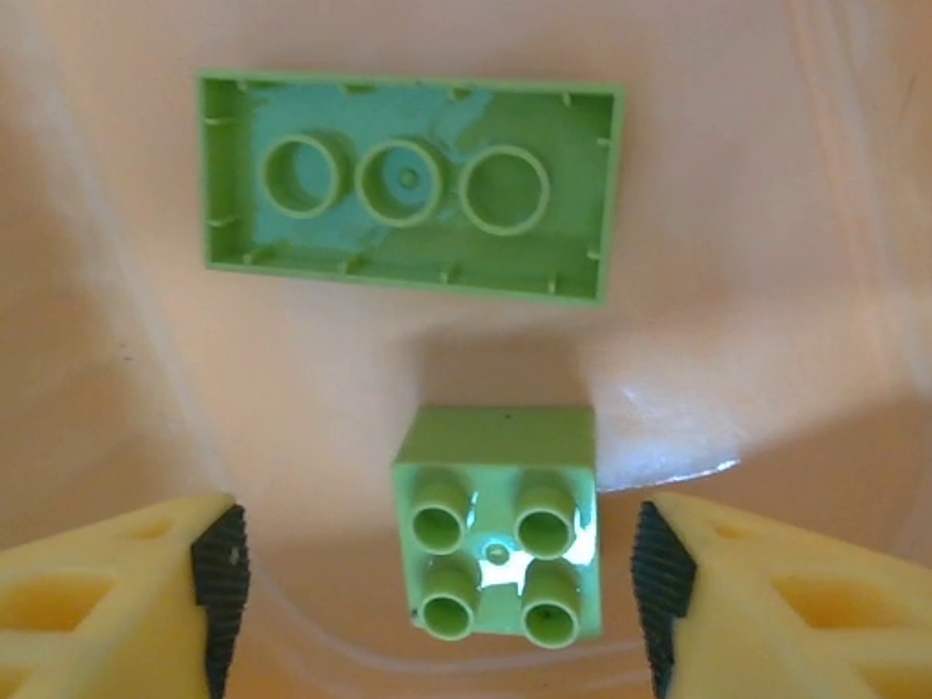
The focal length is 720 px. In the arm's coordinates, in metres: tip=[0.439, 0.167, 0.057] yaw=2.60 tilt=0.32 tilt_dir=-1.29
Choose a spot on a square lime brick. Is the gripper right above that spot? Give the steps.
Square lime brick: pixel (500, 542)
Spot straight below the gripper: (465, 463)
Gap right in the image ≈ 0.005 m
Gap up in the image ≈ -0.012 m
Image right, in the arm's axes = (cos(yaw), sin(yaw)) = (cos(2.60), sin(2.60)) = (-0.857, 0.516)
Image up, in the arm's axes = (-sin(yaw), cos(yaw)) = (-0.516, -0.857)
Move = gap right × image right + gap up × image up = 0.005 × (-0.857, 0.516) + (-0.012) × (-0.516, -0.857) = (0.002, 0.013) m
Goal = tip + move = (0.439, 0.167) + (0.002, 0.013) = (0.441, 0.180) m
Distance to move = √(0.002² + 0.013²) = 0.013 m
Lined up (within 0.02 m)? 0.013 < 0.02, so yes
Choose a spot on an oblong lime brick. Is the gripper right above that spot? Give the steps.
Oblong lime brick: pixel (409, 185)
Spot straight below the gripper: (465, 463)
Gap right in the image ≈ -0.011 m
Gap up in the image ≈ 0.041 m
Image right, in the arm's axes = (cos(yaw), sin(yaw)) = (cos(2.60), sin(2.60)) = (-0.857, 0.516)
Image up, in the arm's axes = (-sin(yaw), cos(yaw)) = (-0.516, -0.857)
Move = gap right × image right + gap up × image up = -0.011 × (-0.857, 0.516) + 0.041 × (-0.516, -0.857) = (-0.012, -0.041) m
Goal = tip + move = (0.439, 0.167) + (-0.012, -0.041) = (0.427, 0.126) m
Distance to move = √((-0.012)² + (-0.041)²) = 0.043 m
Lined up (within 0.02 m)? 0.043 ≥ 0.02, so no
